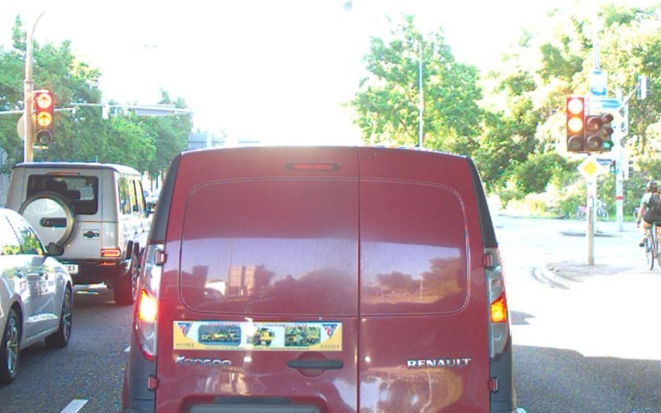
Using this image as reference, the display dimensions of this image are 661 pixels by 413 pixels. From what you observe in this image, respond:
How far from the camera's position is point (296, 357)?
5.05 m

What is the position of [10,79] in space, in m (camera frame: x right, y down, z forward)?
(-19.73, -7.47, 75.30)

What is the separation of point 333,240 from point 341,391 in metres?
0.60

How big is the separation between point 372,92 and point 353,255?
69649 mm

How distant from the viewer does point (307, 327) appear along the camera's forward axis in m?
5.06

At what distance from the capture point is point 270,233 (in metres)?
5.08

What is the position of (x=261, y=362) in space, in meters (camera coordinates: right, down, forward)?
(-0.29, 0.62, 5.08)

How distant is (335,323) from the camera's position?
201 inches

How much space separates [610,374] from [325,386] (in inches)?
262

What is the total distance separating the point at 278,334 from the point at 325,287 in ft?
0.89

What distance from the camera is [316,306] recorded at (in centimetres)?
505

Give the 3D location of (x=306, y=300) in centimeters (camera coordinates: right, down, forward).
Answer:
(-10, 37, 505)

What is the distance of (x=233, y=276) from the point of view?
5084mm

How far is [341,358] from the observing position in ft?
16.5

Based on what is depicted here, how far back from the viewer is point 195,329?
201 inches

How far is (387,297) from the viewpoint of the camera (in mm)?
5092

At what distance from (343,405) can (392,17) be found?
71797 mm
